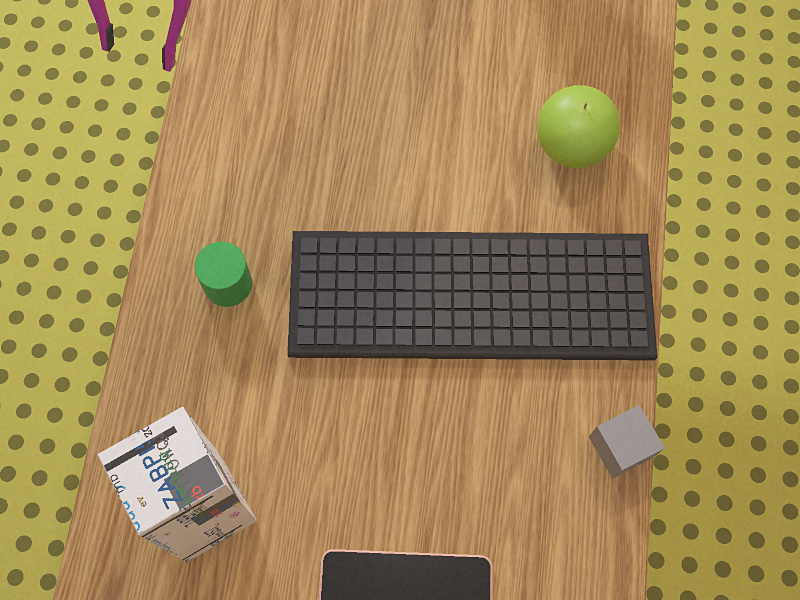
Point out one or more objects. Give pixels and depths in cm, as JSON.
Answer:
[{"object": "box", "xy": [176, 487], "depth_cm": 80.4}, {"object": "cube", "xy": [626, 441], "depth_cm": 97.5}]

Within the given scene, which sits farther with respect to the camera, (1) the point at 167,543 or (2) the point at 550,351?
(2) the point at 550,351

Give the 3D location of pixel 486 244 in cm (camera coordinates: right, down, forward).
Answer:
(8.6, -5.5, 106.9)

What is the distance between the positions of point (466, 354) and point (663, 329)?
1.099 meters

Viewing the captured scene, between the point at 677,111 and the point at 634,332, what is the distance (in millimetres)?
1280

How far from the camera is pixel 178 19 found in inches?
32.39

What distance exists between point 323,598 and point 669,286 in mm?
1290

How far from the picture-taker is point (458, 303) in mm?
1048

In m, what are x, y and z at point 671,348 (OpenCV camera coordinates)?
(0.515, 0.092, 2.030)

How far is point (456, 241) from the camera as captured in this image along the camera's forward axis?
1070 millimetres

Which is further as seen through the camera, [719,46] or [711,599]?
[719,46]

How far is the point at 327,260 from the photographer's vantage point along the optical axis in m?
1.062

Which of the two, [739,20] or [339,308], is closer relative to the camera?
[339,308]

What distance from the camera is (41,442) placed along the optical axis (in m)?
1.962

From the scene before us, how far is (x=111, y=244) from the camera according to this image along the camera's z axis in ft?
6.867

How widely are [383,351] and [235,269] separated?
0.162 meters

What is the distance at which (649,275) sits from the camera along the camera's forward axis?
106.2 centimetres

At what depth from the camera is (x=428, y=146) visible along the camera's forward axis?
1.124 meters
